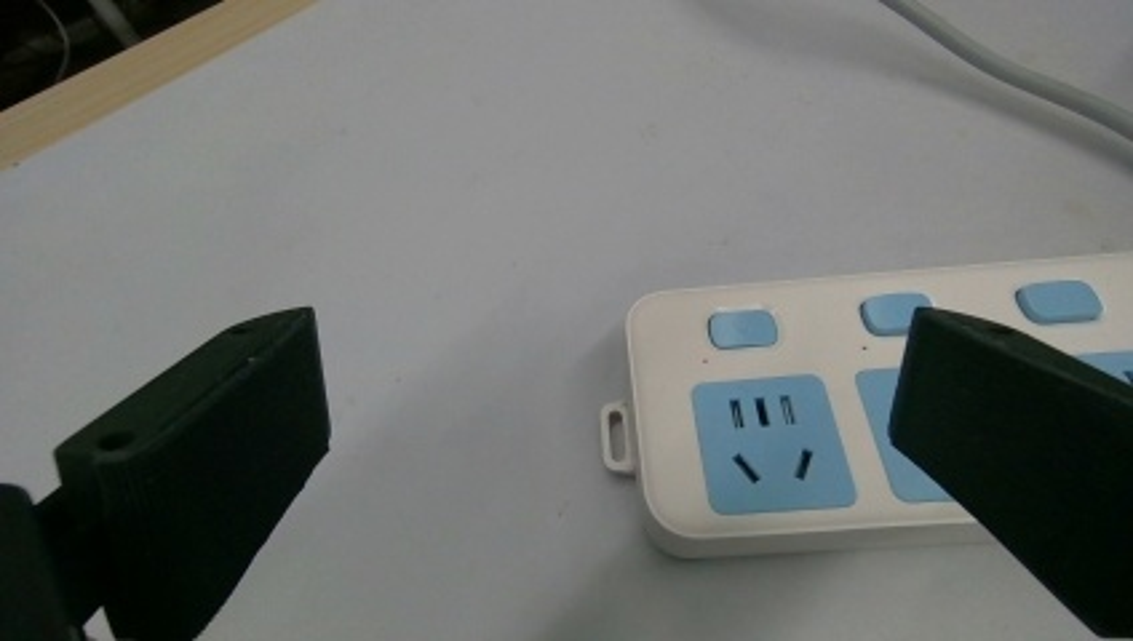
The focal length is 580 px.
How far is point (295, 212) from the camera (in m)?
0.242
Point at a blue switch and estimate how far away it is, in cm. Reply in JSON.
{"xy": [1056, 300], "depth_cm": 15.4}
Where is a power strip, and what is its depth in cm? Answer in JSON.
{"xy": [749, 434], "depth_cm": 14.6}
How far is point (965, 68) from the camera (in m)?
0.250
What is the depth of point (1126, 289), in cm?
15.7
